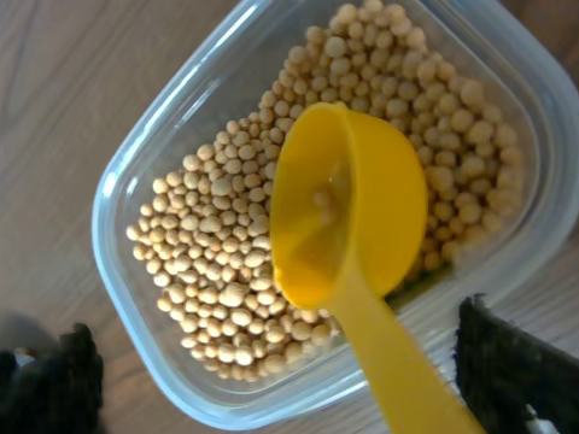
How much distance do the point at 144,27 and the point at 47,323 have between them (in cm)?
22.7

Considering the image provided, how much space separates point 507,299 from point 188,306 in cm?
12.8

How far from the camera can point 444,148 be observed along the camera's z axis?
0.411 feet

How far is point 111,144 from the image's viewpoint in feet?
0.836

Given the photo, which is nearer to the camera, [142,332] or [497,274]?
[497,274]

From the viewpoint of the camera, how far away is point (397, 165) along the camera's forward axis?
0.350 ft

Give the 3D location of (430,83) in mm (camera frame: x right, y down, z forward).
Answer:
(44, -42, 126)

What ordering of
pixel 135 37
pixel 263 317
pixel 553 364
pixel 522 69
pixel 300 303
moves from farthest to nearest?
pixel 135 37
pixel 263 317
pixel 300 303
pixel 522 69
pixel 553 364

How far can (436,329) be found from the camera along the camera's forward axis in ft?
0.357

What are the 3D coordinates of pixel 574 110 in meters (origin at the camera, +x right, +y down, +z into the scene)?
(0.064, -0.024, 0.092)

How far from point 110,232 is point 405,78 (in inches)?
5.02

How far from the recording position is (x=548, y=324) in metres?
0.157

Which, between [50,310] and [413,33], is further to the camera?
[50,310]

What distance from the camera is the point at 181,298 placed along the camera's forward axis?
0.155 m

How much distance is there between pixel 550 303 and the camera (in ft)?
0.514

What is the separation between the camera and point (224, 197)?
0.518ft

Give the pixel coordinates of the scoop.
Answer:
[348,205]

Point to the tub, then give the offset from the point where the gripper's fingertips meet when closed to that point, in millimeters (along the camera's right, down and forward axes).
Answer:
(124, 205), offset (-63, -39, 65)

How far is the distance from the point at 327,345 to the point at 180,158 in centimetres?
9.3
